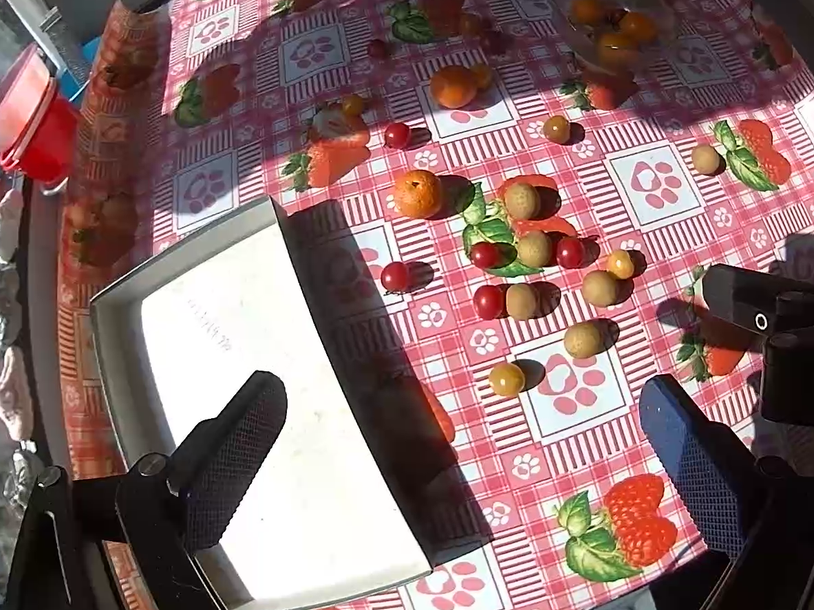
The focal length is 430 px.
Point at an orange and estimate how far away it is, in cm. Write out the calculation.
Location: (415, 191)
Opposite edges: (392, 194), (442, 194)
Span in the image = 442 − 392 = 50 px
Actual span ≈ 3.6 cm
Distance from the camera = focal length × actual span / span in the image = 430 × 3.6 / 50 = 31.0 cm
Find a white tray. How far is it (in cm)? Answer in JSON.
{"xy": [217, 309], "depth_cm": 29.7}
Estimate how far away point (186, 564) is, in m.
0.043
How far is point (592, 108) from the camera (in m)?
0.347
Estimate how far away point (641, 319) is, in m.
0.289
